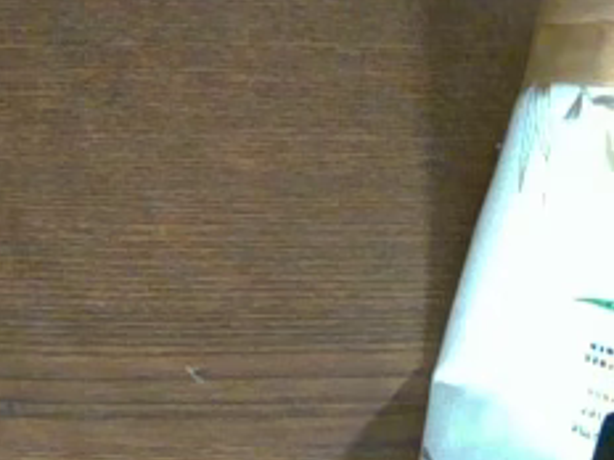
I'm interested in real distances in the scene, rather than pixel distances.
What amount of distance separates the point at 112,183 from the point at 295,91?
0.065 meters

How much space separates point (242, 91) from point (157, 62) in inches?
1.14

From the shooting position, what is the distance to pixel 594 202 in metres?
0.244

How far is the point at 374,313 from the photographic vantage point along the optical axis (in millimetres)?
277

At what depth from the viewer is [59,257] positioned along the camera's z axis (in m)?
0.266

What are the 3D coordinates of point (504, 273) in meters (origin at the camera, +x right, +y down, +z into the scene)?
(0.054, 0.012, 0.255)

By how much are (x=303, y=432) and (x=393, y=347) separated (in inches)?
1.50

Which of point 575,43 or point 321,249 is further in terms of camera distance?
point 321,249

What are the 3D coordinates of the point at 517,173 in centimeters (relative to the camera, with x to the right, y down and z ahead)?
(5.8, -1.7, 25.4)

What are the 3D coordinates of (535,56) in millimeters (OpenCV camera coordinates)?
(64, -50, 255)

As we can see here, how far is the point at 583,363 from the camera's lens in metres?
0.247

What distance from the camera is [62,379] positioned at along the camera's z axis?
265 mm

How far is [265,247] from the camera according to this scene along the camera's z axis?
0.273m

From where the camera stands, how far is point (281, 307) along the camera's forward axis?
0.273 meters

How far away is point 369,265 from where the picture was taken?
0.908 ft

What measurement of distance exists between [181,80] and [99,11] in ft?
0.116

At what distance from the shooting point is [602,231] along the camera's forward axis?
0.244 meters

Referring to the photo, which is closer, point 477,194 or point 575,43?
point 575,43

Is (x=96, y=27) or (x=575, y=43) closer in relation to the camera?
(x=575, y=43)

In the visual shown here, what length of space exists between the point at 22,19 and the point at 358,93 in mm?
111

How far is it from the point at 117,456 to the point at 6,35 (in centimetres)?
13.9
